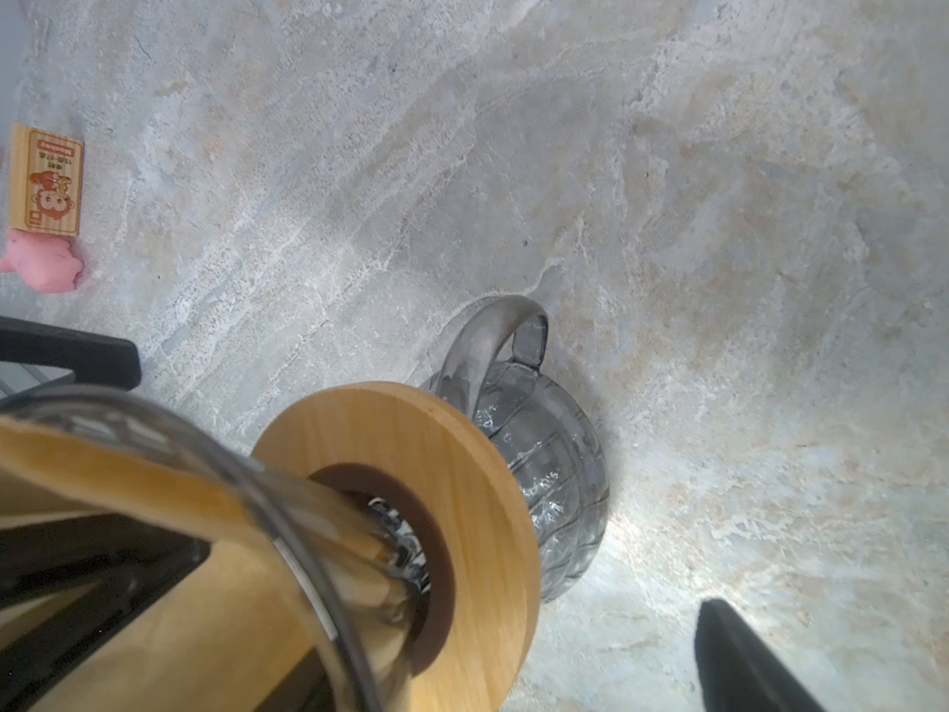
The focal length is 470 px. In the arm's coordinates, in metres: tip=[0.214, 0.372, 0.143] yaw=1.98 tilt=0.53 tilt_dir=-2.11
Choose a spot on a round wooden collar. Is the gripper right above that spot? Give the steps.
Round wooden collar: at (384, 426)
Spot straight below the gripper: (625, 460)
Error right in the image ≈ -0.050 m
Error up in the image ≈ 0.031 m
Image right, in the arm's axes = (cos(yaw), sin(yaw)) = (cos(1.98), sin(1.98)) = (-0.398, 0.917)
Image up, in the arm's axes = (-sin(yaw), cos(yaw)) = (-0.917, -0.398)
Move = error right × image right + error up × image up = -0.050 × (-0.398, 0.917) + 0.031 × (-0.917, -0.398) = (-0.009, -0.058) m
New position = tip + move = (0.214, 0.372) + (-0.009, -0.058) = (0.205, 0.314) m
Distance to move = √((-0.009)² + (-0.058)²) = 0.059 m
Lined up (within 0.02 m)? 0.059 ≥ 0.02, so no
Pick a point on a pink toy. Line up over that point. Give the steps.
Pink toy: at (37, 253)
Spot straight below the gripper: (625, 460)
Error right in the image ≈ -0.381 m
Error up in the image ≈ 0.106 m
Image right, in the arm's axes = (cos(yaw), sin(yaw)) = (cos(1.98), sin(1.98)) = (-0.398, 0.917)
Image up, in the arm's axes = (-sin(yaw), cos(yaw)) = (-0.917, -0.398)
Move = error right × image right + error up × image up = -0.381 × (-0.398, 0.917) + 0.106 × (-0.917, -0.398) = (0.054, -0.392) m
New position = tip + move = (0.214, 0.372) + (0.054, -0.392) = (0.268, -0.020) m
Distance to move = √(0.054² + (-0.392)²) = 0.396 m
Lined up before moving (within 0.02 m)? 0.396 ≥ 0.02, so no
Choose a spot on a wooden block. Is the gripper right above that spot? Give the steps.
Wooden block: at (46, 156)
Spot straight below the gripper: (625, 460)
Error right in the image ≈ -0.365 m
Error up in the image ≈ 0.164 m
Image right, in the arm's axes = (cos(yaw), sin(yaw)) = (cos(1.98), sin(1.98)) = (-0.398, 0.917)
Image up, in the arm's axes = (-sin(yaw), cos(yaw)) = (-0.917, -0.398)
Move = error right × image right + error up × image up = -0.365 × (-0.398, 0.917) + 0.164 × (-0.917, -0.398) = (-0.005, -0.400) m
New position = tip + move = (0.214, 0.372) + (-0.005, -0.400) = (0.209, -0.028) m
Distance to move = √((-0.005)² + (-0.400)²) = 0.400 m
Lined up (within 0.02 m)? 0.400 ≥ 0.02, so no
